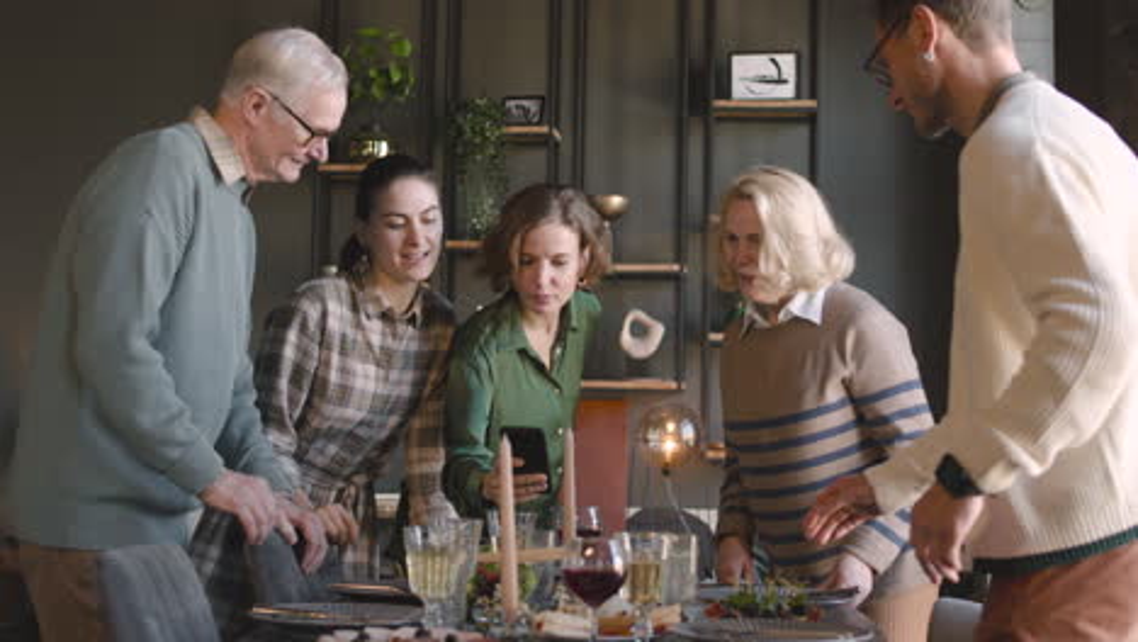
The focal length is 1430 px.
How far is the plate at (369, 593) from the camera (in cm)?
219.3
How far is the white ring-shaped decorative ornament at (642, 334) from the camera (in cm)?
547.3
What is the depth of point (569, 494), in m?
2.219
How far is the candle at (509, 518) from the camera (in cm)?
181.4
